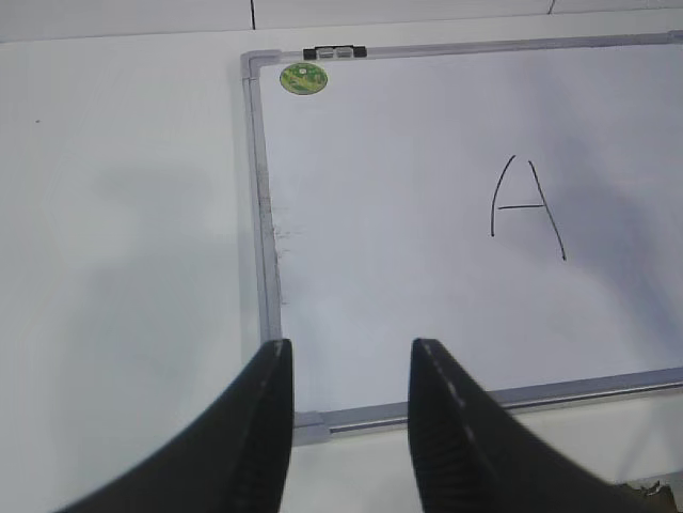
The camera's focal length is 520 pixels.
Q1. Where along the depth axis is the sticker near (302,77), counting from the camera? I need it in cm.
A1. 56.7

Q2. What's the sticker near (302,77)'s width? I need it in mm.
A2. 50

